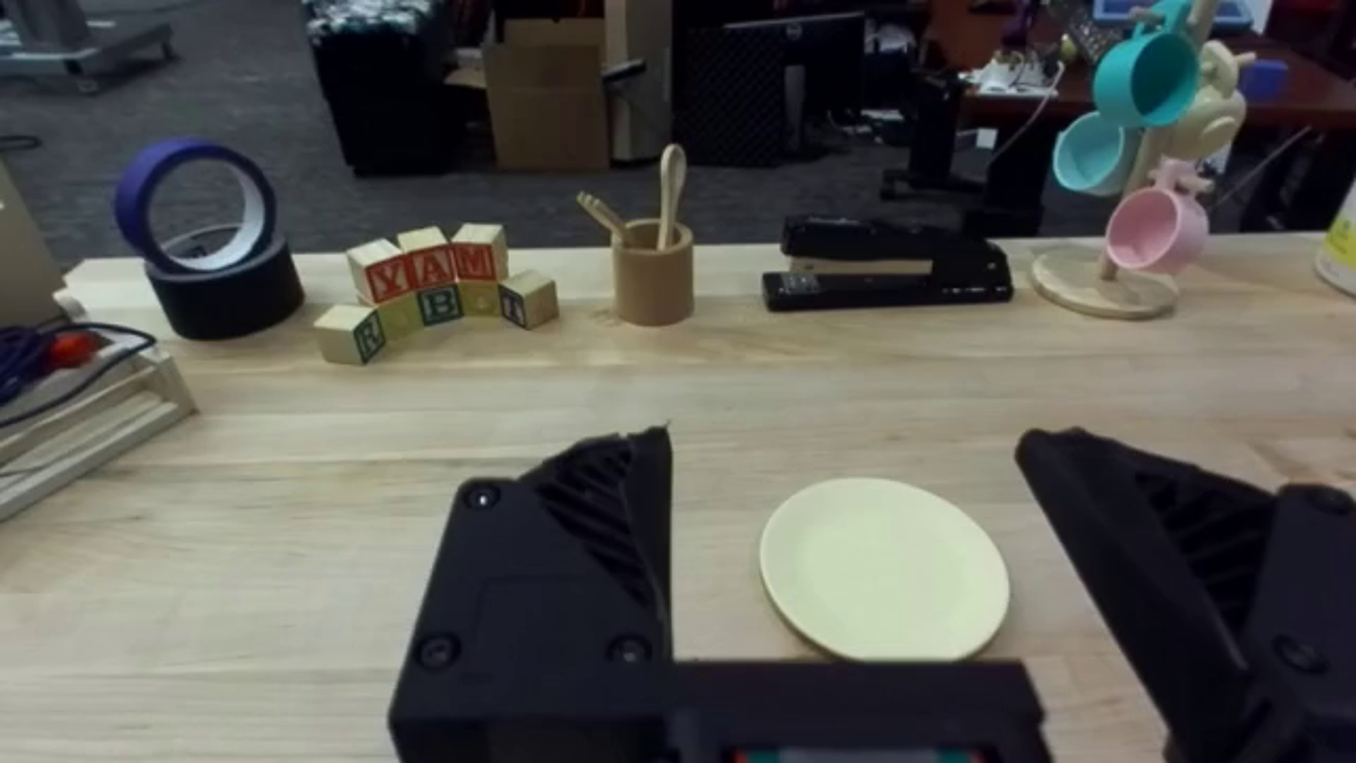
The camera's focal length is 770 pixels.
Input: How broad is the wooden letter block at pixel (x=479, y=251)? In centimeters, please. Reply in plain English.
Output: Close to 3.6 cm.
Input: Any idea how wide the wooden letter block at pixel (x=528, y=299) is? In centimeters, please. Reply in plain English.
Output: I'd estimate 4.3 cm.
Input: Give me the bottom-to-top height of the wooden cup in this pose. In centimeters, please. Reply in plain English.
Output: Its top is 5.8 cm up.
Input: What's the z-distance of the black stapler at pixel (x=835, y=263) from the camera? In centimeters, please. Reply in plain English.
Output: Roughly 56.2 cm from the viewpoint.
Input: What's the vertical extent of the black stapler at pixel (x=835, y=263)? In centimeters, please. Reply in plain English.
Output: It's 5.7 cm tall.
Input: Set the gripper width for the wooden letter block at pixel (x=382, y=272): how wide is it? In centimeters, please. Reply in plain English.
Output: Best guess: 3.7 cm.
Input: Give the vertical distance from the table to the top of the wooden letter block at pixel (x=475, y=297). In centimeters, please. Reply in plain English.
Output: Its top is 2.4 cm up.
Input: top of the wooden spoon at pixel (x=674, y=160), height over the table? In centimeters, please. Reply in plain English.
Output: It reaches 10.2 cm.
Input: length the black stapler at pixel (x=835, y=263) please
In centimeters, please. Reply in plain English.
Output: I make the black stapler at pixel (x=835, y=263) about 16.0 cm.
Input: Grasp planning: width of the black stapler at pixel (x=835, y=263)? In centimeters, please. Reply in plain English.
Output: 6.0 cm
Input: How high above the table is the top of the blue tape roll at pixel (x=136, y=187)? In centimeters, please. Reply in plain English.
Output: It reaches 12.3 cm.
